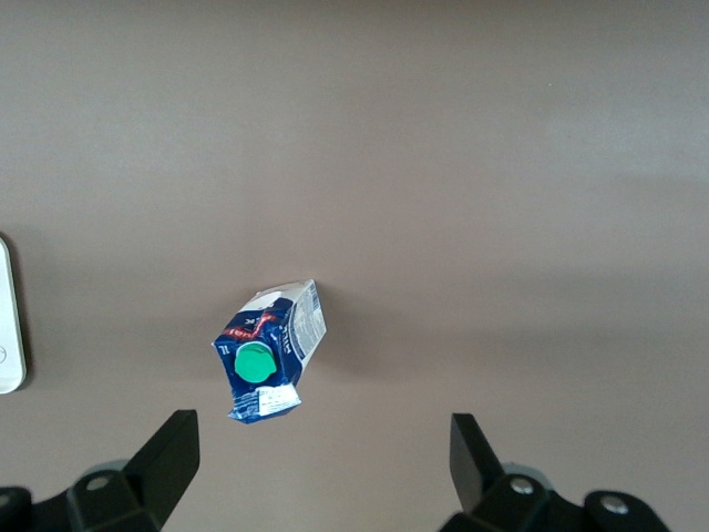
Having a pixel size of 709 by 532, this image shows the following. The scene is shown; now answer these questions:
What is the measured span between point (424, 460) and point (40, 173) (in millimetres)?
610

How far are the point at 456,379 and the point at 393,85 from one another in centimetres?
36.7

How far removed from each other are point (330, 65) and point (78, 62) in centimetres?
29.6

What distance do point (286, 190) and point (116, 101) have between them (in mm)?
225

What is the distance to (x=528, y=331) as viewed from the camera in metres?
0.54

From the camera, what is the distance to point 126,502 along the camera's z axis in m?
0.10

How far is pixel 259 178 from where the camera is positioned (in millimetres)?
514

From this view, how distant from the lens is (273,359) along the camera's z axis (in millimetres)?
349

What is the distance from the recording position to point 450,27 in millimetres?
477

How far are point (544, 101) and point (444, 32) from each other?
0.14 metres

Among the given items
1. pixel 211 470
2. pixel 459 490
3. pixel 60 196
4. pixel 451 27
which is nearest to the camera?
pixel 459 490

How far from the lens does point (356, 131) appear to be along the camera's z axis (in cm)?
50.0

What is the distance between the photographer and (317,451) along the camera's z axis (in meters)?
0.57

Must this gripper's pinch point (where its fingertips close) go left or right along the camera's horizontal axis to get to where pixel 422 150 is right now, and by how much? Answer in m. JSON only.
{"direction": "right", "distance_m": 0.087}

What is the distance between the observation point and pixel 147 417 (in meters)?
0.57

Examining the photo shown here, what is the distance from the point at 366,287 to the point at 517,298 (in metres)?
0.19

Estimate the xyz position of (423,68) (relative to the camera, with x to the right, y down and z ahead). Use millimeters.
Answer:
(76, -227, 486)

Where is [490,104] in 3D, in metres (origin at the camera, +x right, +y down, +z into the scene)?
(0.153, -0.187, 0.490)

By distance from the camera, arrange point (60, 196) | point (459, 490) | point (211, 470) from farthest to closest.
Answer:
point (211, 470) > point (60, 196) > point (459, 490)

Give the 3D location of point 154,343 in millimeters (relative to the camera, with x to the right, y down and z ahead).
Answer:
(-264, 98, 555)

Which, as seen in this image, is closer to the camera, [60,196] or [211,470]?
[60,196]

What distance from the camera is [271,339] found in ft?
1.18

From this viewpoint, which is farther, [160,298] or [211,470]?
[211,470]

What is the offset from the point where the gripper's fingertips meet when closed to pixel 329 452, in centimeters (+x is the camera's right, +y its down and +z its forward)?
(-2.6, 18.9, 41.1)

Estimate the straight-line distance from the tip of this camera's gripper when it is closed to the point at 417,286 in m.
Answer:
0.38

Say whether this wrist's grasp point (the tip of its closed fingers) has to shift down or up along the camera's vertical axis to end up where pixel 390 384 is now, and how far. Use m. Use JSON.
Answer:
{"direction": "down", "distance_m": 0.090}
